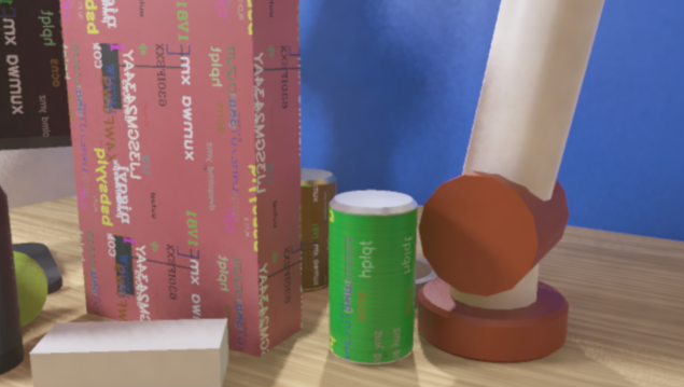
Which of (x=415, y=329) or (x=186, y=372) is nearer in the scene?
(x=186, y=372)

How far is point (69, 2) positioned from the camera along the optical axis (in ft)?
1.824

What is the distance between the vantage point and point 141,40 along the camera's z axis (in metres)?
0.527

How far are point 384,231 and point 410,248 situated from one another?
0.098 feet

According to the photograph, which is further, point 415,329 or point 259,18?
point 415,329

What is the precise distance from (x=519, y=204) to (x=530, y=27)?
12.3 cm

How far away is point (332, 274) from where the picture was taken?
0.513 m

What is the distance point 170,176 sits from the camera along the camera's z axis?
53.8 cm

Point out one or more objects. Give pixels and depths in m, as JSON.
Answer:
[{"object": "box", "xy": [187, 144], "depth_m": 0.524}, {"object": "can", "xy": [372, 276], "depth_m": 0.493}, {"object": "block", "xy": [130, 358], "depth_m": 0.467}]

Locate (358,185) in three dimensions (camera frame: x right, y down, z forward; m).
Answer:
(0.026, -0.012, 1.088)

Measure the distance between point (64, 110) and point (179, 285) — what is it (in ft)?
0.874

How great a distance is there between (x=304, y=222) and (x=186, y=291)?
0.457 feet

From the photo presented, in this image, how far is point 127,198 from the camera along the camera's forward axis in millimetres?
565

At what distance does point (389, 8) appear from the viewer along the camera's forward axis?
39.61 inches

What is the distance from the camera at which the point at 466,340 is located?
20.34 inches

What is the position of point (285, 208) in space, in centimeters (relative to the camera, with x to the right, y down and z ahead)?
(-4.3, 1.2, 53.8)

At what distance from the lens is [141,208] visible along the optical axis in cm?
56.0
